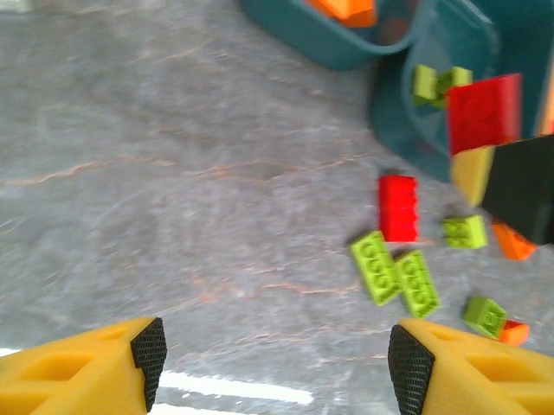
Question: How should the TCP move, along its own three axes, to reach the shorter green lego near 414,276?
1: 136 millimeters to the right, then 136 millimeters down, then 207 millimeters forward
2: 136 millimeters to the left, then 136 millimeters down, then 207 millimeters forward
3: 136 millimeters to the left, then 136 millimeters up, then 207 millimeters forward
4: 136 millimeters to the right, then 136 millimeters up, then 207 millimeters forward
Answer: 1: 136 millimeters to the right, then 136 millimeters down, then 207 millimeters forward

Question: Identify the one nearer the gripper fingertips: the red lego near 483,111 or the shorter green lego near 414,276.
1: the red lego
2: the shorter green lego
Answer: 1: the red lego

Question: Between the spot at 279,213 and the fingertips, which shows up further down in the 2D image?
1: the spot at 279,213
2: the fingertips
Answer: 2: the fingertips

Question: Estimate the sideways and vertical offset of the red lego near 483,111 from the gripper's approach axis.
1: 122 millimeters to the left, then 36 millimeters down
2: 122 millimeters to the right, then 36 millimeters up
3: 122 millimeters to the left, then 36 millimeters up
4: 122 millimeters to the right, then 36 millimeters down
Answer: 2: 122 millimeters to the right, then 36 millimeters up

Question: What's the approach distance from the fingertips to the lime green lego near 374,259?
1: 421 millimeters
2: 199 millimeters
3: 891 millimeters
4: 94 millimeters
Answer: 2: 199 millimeters

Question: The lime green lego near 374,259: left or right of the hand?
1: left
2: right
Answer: 2: right

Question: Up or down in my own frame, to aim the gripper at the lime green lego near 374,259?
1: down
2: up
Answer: 1: down

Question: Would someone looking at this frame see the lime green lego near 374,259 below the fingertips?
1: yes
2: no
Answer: 2: no

